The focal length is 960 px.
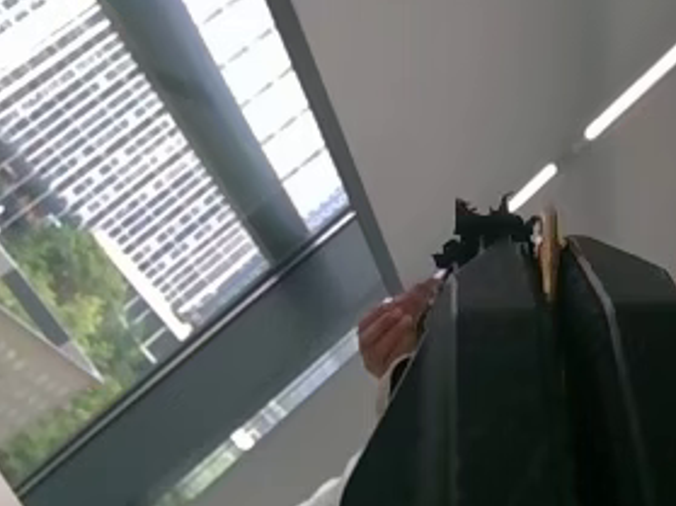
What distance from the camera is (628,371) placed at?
69 mm

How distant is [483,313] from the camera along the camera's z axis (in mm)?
78

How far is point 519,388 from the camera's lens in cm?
6.9

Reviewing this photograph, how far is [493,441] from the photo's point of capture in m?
0.065

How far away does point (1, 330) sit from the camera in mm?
492
